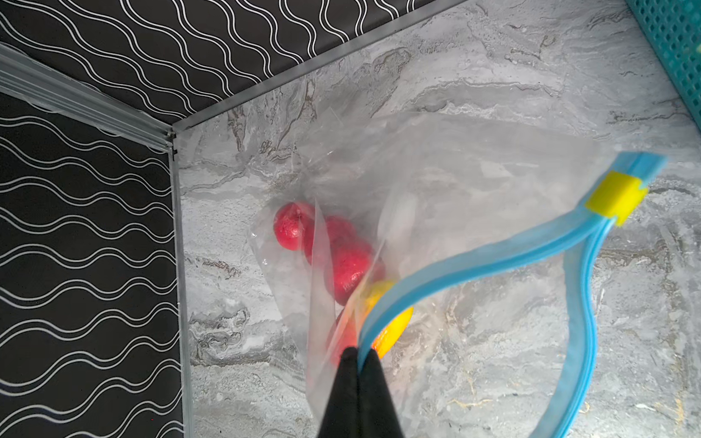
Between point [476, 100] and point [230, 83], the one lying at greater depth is point [230, 83].
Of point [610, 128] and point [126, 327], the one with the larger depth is point [126, 327].
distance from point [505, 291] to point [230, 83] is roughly 501 millimeters
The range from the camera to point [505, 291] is 306 millimeters.
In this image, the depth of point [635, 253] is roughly 271 millimeters.
